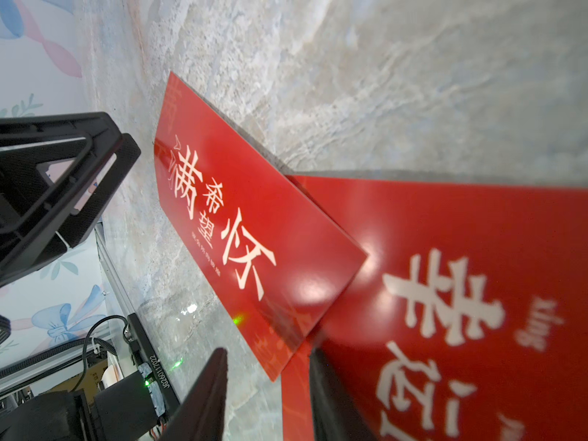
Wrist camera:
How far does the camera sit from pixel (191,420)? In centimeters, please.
Roughly 6.0 cm.
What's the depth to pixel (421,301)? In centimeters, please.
Roughly 6.6 cm.
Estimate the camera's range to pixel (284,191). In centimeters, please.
Roughly 8.9 cm.
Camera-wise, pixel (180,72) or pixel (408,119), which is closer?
Pixel (408,119).
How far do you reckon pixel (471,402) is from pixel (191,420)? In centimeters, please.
Roughly 6.9 cm.
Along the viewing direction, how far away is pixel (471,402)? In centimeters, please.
Roughly 6.4 cm.
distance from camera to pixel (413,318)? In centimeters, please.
Roughly 6.8 cm.
